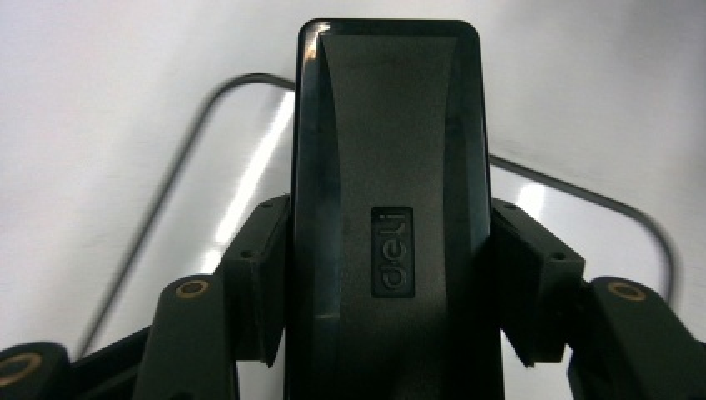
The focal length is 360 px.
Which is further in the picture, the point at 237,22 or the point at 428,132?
the point at 237,22

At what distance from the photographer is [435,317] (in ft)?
0.242

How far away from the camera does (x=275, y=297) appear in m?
0.071

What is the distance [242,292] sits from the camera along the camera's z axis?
0.065m

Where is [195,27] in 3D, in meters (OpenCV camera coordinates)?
(-0.059, -0.065, 0.135)

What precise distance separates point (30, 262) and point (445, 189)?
0.136m

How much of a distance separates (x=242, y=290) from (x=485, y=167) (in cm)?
5.7

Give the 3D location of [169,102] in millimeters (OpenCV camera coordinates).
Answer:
(-66, -35, 129)

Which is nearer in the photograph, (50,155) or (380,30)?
(380,30)

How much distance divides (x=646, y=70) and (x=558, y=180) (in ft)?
0.180

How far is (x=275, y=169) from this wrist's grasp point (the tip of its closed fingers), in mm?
40

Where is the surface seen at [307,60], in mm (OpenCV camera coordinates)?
(-11, -33, 84)

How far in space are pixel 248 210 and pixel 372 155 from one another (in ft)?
0.181

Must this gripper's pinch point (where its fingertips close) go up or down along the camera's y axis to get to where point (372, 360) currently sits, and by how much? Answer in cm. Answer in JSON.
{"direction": "down", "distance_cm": 2.4}

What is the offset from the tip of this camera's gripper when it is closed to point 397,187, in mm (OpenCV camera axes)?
(0, -10, -34)

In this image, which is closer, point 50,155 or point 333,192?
point 333,192

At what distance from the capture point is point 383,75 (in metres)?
0.083

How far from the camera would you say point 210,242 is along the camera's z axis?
0.382 feet

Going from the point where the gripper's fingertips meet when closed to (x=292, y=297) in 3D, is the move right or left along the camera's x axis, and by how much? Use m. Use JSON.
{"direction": "left", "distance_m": 0.022}

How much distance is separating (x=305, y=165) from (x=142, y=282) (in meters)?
0.075

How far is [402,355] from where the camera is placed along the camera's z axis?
0.072 metres

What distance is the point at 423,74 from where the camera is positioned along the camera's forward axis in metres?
0.084

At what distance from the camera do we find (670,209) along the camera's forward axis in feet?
0.390

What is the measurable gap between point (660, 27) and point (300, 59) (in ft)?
0.448

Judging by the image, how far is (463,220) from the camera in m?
0.078
